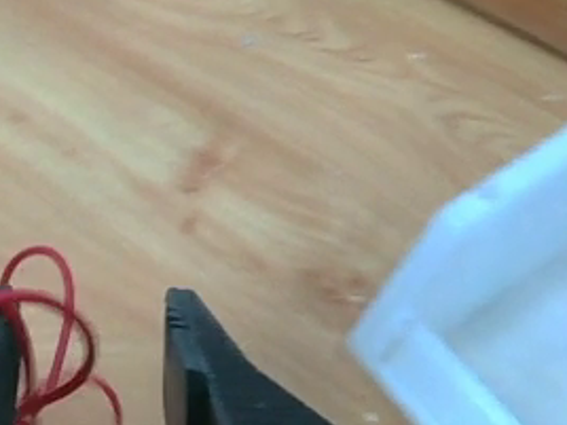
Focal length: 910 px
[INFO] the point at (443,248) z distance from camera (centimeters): 31.4
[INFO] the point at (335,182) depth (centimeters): 41.6
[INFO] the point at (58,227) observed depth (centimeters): 41.3
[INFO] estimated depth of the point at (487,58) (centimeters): 45.0
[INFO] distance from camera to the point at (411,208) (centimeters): 40.8
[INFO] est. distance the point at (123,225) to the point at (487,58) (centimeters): 18.9
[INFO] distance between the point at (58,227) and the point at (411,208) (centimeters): 15.9
